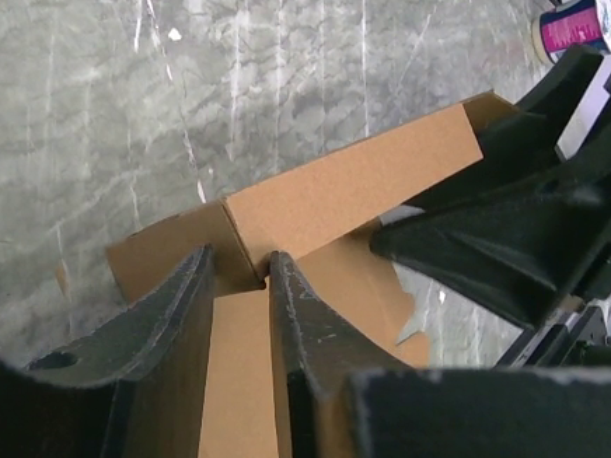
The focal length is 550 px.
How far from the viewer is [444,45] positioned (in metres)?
0.424

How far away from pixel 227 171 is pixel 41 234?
9.0cm

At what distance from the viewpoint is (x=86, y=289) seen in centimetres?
19.2

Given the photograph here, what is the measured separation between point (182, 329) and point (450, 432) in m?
0.066

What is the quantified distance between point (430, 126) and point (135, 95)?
0.383 ft

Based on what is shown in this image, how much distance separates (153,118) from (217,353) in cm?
10.1

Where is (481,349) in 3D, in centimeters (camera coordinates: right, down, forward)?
(12.6, 8.6, 41.0)

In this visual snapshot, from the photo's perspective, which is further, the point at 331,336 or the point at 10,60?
the point at 10,60

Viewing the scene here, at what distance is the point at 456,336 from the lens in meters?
0.386

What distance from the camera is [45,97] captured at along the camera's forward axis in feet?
0.610

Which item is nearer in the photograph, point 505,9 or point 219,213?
point 219,213

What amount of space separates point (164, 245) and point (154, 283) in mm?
21

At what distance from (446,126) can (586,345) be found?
0.399 m

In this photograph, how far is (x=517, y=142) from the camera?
27.2 cm

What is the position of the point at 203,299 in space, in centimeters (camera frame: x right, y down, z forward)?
(-2.0, 1.3, 10.5)

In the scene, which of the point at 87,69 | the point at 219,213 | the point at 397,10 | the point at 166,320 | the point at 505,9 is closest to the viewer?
the point at 166,320

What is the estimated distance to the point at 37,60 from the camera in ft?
0.607

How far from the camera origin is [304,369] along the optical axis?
72mm

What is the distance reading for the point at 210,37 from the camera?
0.247 meters

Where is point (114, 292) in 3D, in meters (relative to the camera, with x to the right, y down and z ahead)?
(-0.071, 0.023, 0.200)

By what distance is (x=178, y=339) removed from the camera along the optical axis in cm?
8.8

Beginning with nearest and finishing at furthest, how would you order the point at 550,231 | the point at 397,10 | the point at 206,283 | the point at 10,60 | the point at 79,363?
the point at 79,363 < the point at 206,283 < the point at 10,60 < the point at 550,231 < the point at 397,10
